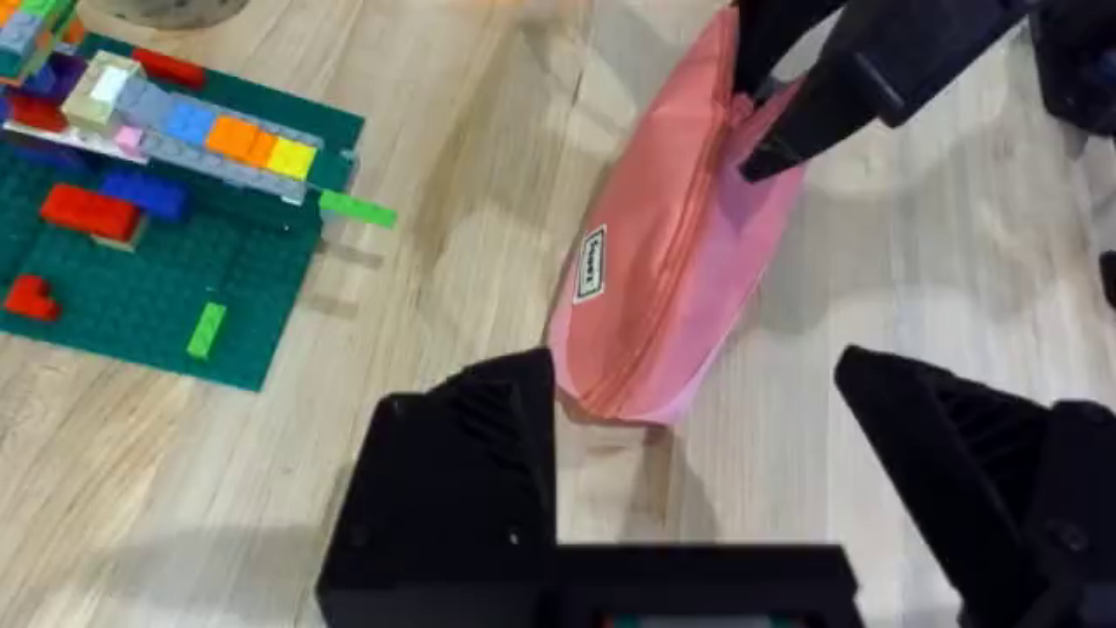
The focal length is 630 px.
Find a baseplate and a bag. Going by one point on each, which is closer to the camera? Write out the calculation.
Baseplate: at (231, 259), depth ≈ 30.0 cm
Bag: at (684, 227), depth ≈ 26.9 cm
Comparison: 26.9 < 30.0
Answer: bag
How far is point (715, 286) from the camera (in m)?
0.30
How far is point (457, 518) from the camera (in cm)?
10.9
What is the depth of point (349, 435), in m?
0.29
